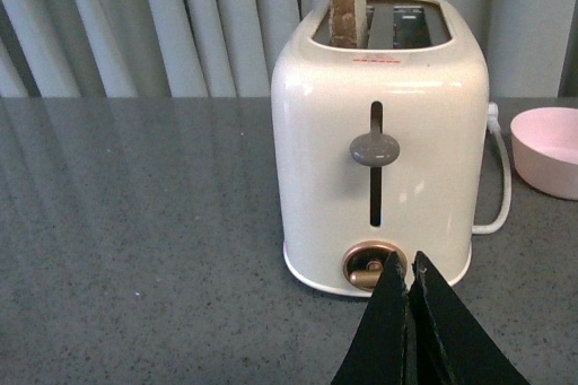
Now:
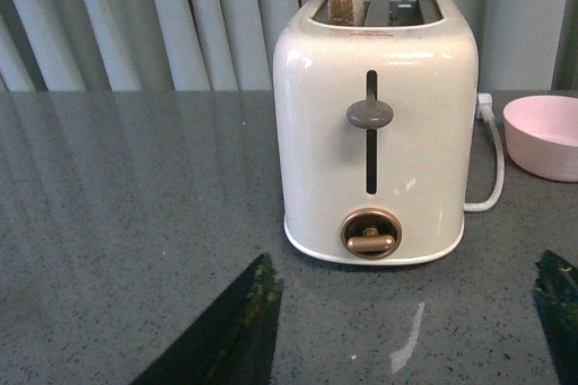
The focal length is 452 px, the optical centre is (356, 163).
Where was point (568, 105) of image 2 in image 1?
[577, 118]
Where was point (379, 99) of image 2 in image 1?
[385, 132]
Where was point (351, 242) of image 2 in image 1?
[354, 276]
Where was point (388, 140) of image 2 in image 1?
[393, 173]
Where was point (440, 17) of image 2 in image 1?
[448, 36]
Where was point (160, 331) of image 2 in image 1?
[154, 369]
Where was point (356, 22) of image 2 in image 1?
[359, 38]
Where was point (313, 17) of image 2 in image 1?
[313, 36]
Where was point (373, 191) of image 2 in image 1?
[377, 224]
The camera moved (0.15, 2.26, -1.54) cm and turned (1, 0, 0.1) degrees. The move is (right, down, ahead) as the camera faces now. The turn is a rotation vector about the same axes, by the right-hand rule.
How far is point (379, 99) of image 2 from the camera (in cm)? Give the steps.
Same point in image 1: (385, 132)
Lens distortion: small
Without the rotation = (385, 132) rotated by (-1, 0, -0.1) degrees = (385, 140)
Disparity in y = 140 - 99 = 41 px
Pixels from centre = 140 - 163 = -23 px
Depth = (focal length · move down - pixels from centre · move ahead) / disparity = (452 · 2.26 - (-23) · (-1.54)) / 41 = (1021.52 - 35.42) / 41 = 986.1 / 41 = 24.1 cm
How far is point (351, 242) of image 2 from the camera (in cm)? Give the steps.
Same point in image 1: (354, 276)
Lens distortion: small
Without the rotation = (354, 276) rotated by (-1, 0, -0.1) degrees = (354, 284)
Disparity in y = 284 - 242 = 42 px
Pixels from centre = 284 - 163 = 121 px
Depth = (focal length · move down - pixels from centre · move ahead) / disparity = (452 · 2.26 - 121 · (-1.54)) / 42 = (1021.52 - (-186.34)) / 42 = 1207.86 / 42 = 28.8 cm
